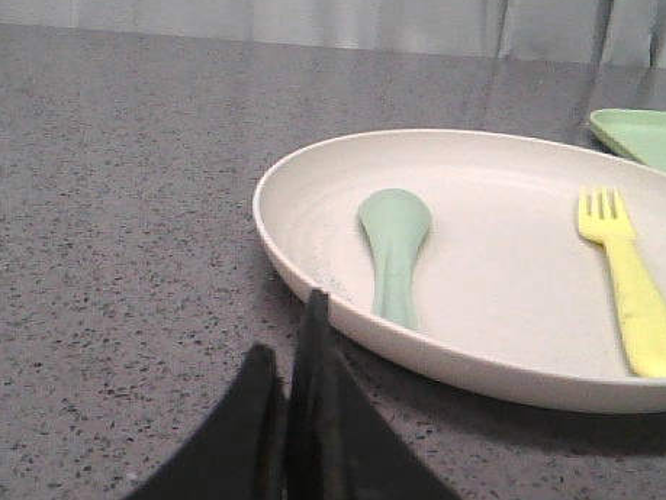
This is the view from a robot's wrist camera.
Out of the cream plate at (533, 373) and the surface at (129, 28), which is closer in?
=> The cream plate at (533, 373)
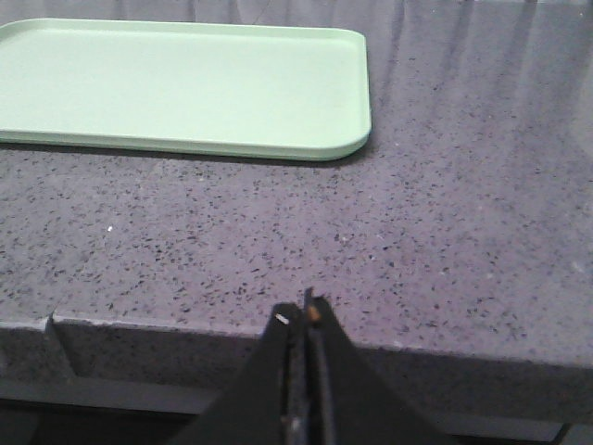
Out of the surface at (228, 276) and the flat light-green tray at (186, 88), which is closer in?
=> The surface at (228, 276)
